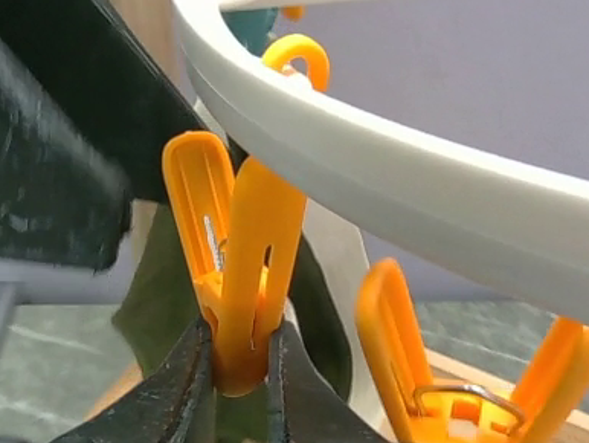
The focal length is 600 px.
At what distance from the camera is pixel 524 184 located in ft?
0.257

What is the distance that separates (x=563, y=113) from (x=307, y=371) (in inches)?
20.59

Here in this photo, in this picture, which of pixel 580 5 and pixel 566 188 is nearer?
pixel 566 188

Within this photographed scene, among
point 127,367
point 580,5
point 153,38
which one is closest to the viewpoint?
point 153,38

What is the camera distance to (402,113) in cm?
53.6

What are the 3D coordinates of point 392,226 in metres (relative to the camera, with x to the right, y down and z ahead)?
(0.014, 0.001, 0.089)

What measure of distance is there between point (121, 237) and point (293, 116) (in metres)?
0.031

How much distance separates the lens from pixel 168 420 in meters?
0.083

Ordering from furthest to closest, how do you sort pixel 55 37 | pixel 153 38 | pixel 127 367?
pixel 127 367
pixel 153 38
pixel 55 37

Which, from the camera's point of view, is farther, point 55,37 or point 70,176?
point 55,37

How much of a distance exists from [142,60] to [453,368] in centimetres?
45.7

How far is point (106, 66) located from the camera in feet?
0.474

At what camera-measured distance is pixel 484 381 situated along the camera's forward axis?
0.522 m

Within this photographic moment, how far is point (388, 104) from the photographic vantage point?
530mm

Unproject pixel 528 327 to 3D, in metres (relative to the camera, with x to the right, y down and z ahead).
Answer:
(0.248, 0.113, 0.641)

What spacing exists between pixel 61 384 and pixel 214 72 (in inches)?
20.73

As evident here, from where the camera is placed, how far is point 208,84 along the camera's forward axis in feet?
0.338

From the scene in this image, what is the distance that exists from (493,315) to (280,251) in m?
0.587

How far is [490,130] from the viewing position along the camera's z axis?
1.823ft

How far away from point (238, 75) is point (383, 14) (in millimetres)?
413

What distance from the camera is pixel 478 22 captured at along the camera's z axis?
49.1 centimetres

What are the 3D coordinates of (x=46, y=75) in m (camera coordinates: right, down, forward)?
(-0.061, -0.036, 0.146)

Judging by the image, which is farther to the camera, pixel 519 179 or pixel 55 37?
pixel 55 37
